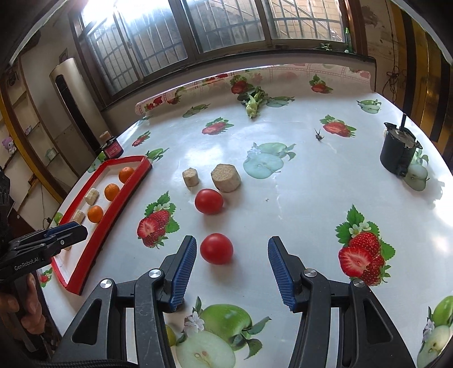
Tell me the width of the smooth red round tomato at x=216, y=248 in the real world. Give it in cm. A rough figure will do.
3
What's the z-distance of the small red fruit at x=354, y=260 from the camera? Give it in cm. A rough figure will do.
13
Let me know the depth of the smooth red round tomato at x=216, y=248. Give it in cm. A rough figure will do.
16
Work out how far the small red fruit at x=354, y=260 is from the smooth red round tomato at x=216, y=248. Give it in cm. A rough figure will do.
14
